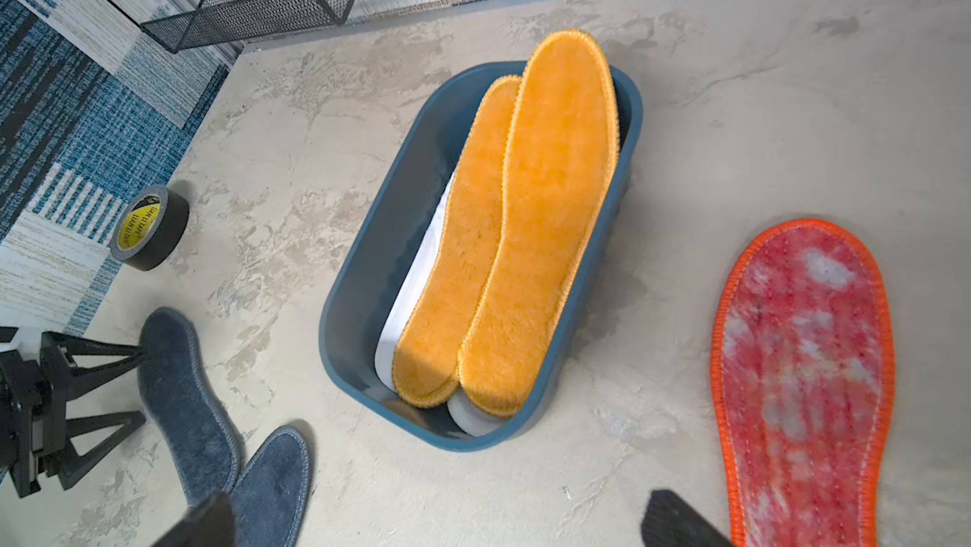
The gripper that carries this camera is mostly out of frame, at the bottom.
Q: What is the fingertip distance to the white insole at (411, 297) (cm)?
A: 24.1 cm
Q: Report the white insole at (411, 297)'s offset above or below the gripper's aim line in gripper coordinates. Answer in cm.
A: down: 7.2 cm
